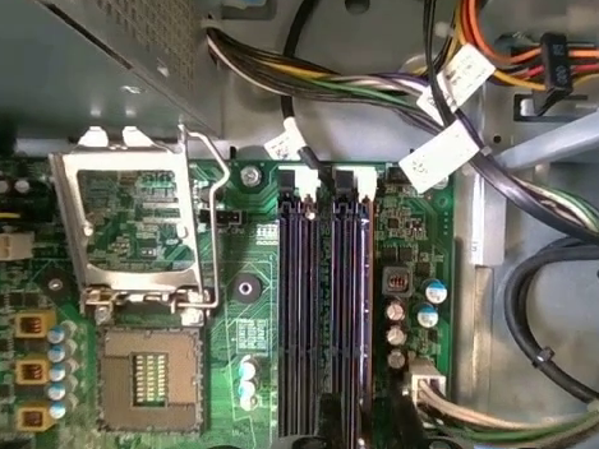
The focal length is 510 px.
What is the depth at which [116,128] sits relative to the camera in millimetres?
175

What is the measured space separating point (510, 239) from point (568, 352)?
2.17 inches

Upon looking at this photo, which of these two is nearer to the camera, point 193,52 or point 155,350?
point 193,52

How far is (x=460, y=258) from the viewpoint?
200mm

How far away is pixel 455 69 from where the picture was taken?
6.42 inches

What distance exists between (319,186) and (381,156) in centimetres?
3.6

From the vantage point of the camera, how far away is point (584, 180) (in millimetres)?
196

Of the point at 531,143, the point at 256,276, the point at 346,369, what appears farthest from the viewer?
the point at 256,276

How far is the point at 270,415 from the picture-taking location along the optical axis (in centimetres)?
19.7

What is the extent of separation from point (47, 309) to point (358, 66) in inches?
6.13

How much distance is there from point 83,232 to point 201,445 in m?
0.094

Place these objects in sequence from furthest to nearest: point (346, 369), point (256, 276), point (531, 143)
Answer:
point (256, 276)
point (346, 369)
point (531, 143)

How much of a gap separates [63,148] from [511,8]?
0.569ft

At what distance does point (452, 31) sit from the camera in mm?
168

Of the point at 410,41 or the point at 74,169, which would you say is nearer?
the point at 74,169

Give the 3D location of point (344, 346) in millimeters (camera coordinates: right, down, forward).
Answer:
(16, 44, 178)

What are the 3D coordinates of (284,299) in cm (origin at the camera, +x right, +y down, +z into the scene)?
(-0.6, 2.8, 19.0)

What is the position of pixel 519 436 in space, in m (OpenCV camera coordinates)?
(0.066, 0.064, 0.143)

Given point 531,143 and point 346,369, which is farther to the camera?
point 346,369

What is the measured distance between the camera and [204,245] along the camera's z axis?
0.641 ft

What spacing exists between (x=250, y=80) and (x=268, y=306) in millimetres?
85

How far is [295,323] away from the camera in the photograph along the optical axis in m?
0.190

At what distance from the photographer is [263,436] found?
0.648 feet
